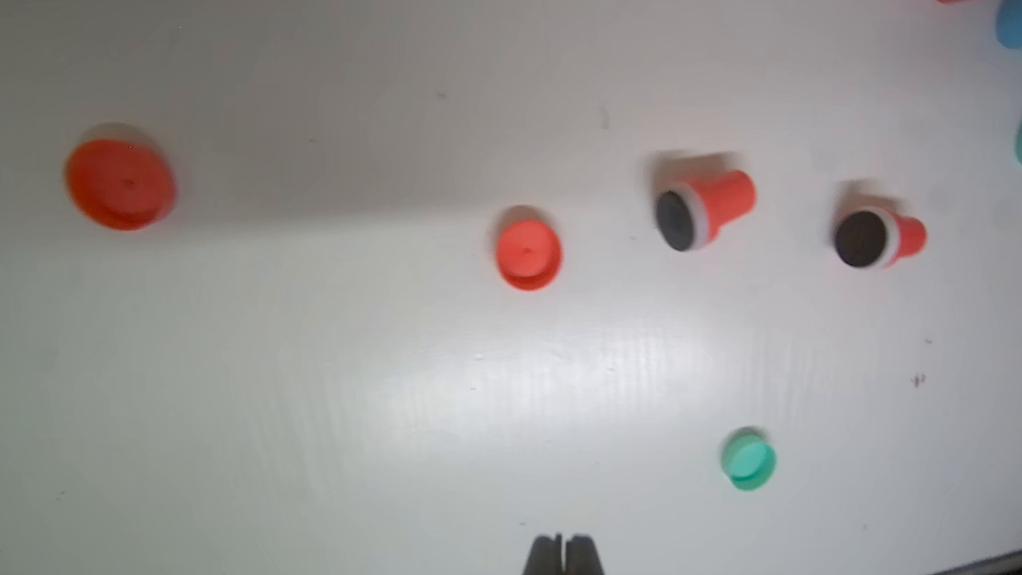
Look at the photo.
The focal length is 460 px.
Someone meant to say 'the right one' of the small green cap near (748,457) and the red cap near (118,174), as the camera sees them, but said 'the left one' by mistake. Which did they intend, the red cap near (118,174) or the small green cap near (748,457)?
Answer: the small green cap
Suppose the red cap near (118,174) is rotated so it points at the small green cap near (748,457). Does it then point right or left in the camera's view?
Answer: right
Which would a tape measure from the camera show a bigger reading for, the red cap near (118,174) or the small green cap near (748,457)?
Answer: the small green cap
